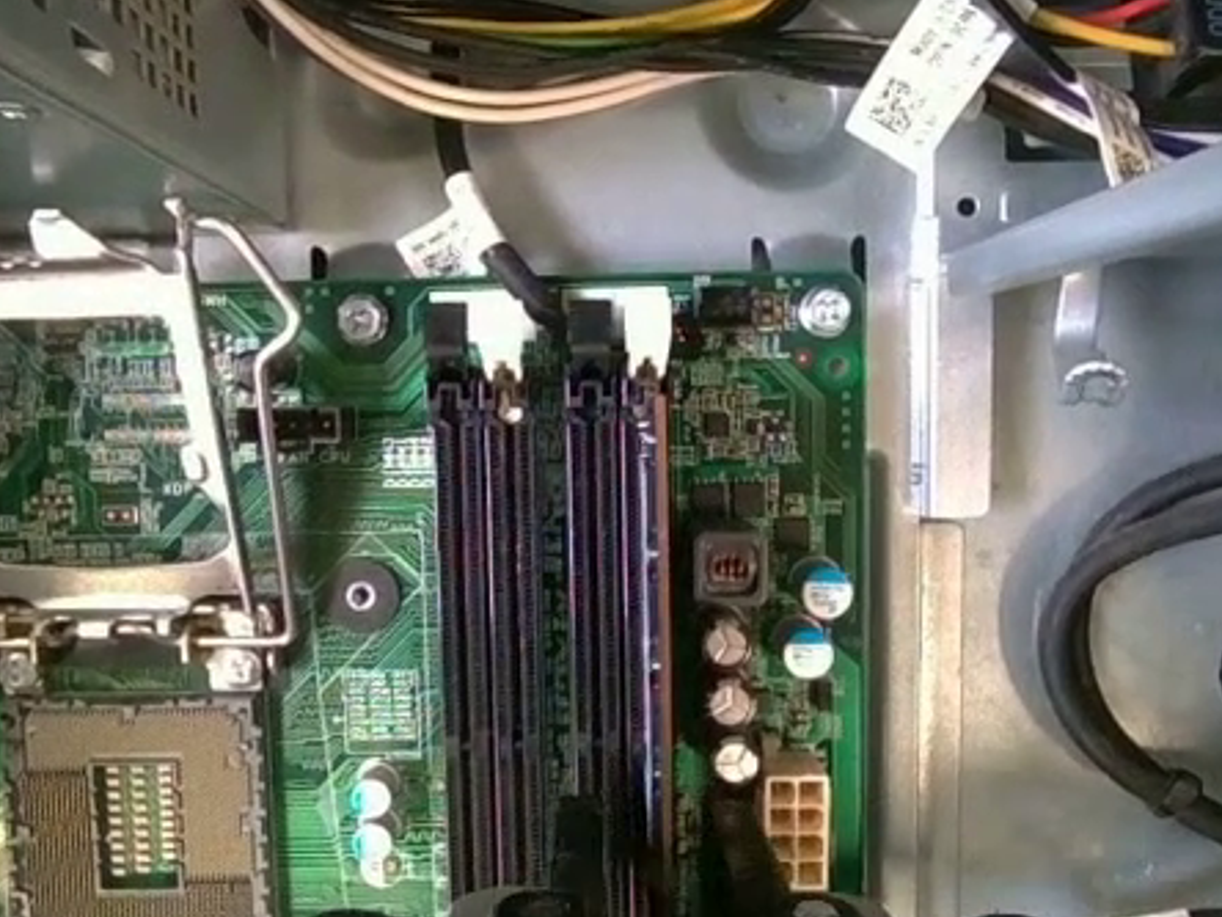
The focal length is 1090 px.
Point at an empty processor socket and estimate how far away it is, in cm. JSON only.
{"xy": [127, 819], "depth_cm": 17.7}
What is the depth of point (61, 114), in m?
0.104
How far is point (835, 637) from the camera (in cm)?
17.5
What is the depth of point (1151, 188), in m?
0.108
